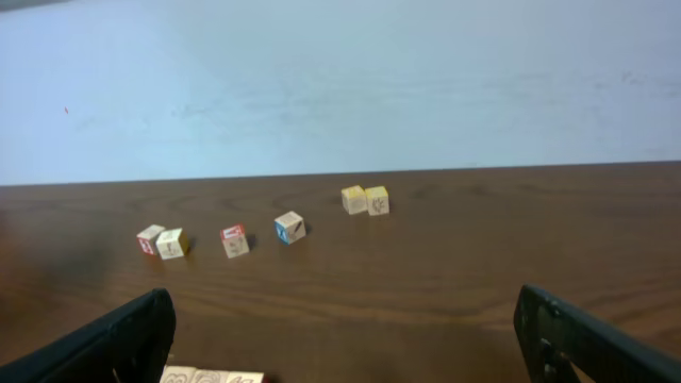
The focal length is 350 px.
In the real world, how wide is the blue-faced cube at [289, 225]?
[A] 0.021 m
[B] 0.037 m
[B]
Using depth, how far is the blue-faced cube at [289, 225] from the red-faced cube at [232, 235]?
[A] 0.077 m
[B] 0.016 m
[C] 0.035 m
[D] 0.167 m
[A]
